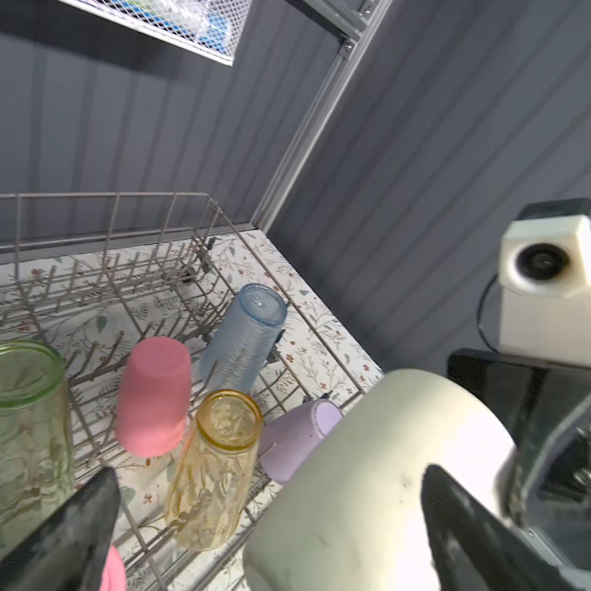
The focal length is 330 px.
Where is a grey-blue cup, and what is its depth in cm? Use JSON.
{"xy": [246, 333], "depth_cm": 39.5}
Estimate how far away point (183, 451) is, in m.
0.30
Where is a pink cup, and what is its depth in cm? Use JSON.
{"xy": [155, 404], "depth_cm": 32.7}
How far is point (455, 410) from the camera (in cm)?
14.1
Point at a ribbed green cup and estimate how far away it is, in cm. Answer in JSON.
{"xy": [11, 435], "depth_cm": 22.5}
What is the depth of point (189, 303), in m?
0.60
